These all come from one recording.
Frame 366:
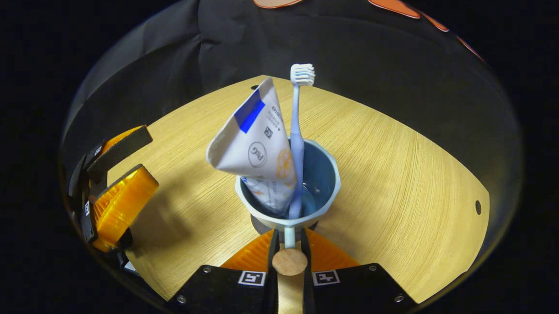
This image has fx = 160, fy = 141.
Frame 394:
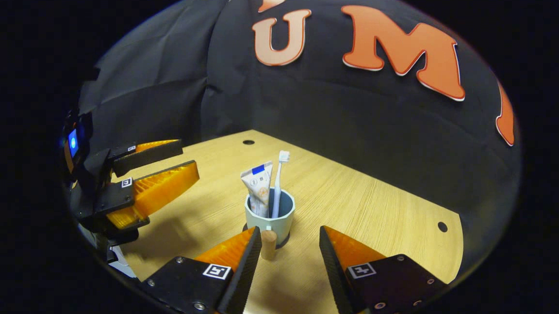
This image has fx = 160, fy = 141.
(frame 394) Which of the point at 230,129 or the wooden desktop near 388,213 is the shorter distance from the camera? wooden desktop near 388,213
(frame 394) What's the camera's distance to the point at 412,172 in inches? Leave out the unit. 16.4
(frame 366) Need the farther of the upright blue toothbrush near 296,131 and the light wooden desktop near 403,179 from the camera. light wooden desktop
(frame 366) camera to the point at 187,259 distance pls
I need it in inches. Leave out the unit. 6.0
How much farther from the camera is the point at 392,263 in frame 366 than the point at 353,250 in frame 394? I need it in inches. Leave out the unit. 1.5
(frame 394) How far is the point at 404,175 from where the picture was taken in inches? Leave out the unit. 17.5
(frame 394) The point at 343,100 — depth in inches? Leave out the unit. 19.7
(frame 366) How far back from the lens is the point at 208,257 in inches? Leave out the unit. 6.2
